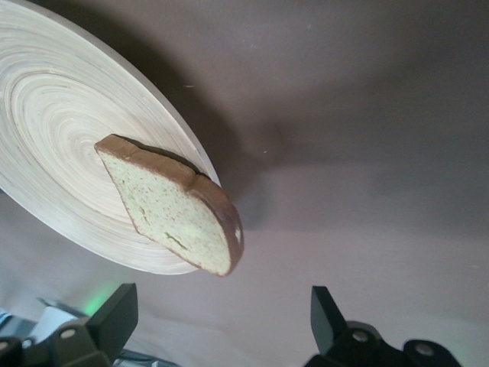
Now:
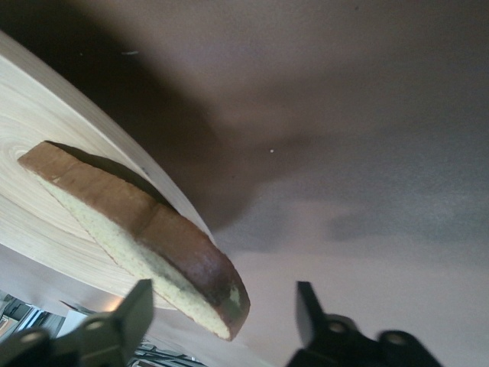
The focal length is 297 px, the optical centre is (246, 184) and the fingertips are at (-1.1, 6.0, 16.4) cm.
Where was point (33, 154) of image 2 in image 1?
[106, 142]
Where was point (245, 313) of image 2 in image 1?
[241, 252]
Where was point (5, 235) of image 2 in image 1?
[41, 210]
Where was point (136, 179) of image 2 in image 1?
[181, 160]
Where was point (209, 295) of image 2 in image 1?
[225, 227]
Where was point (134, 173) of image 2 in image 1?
[179, 156]
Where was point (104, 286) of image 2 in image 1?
[116, 258]
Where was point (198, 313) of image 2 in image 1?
[209, 253]
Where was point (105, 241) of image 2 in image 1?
[143, 206]
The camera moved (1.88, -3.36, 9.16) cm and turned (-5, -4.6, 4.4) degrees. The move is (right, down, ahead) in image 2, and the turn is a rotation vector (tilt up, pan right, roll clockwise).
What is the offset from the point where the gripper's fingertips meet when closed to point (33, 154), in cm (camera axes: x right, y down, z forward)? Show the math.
Match in image 1: (106, 142)
Lens distortion: small
Without the rotation = (106, 142) rotated by (5, 4.6, -4.4) degrees = (129, 127)
Disparity in x = 129 - 33 = 96 px
Pixels from centre = 129 - 246 = -117 px
Depth = (focal length * move right - pixels from centre * move ahead) / disparity = (297 * 1.88 - (-117) * 9.16) / 96 = (558.36 - (-1071.72)) / 96 = 1630.08 / 96 = 17.0 cm
Right of the camera ≈ -12.4 cm
Down from the camera ≈ -1.7 cm
Offset = (right, down, depth) - fingertips = (-12.4, -1.7, 17.0) - (-1.1, 6.0, 16.4) = (-11.3, -7.7, 0.6) cm
If I closed now, would that point be between the fingertips? no
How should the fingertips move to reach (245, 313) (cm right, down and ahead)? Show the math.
Match in image 1: (241, 252)
Lens distortion: small
Without the rotation = (241, 252) rotated by (5, 4.6, -4.4) degrees = (269, 225)
Disparity in y = 225 - 313 = -88 px
Pixels from centre = 225 - 184 = 41 px
Depth = (focal length * move down - pixels from centre * move ahead) / disparity = (297 * (-3.36) - 41 * 9.16) / (-88) = (-997.92 - 375.56) / (-88) = -1373.48 / (-88) = 15.6 cm
Right of the camera = (x - centre x) * depth / focal length = (245 - 246) * 15.6 / 297 = -0.1 cm
Down from the camera = (y - centre y) * depth / focal length = (313 - 184) * 15.6 / 297 = 6.8 cm
Offset = (right, down, depth) - fingertips = (-0.1, 6.8, 15.6) - (-1.1, 6.0, 16.4) = (1.0, 0.8, -0.8) cm
If I closed now, would that point be between the fingertips? yes
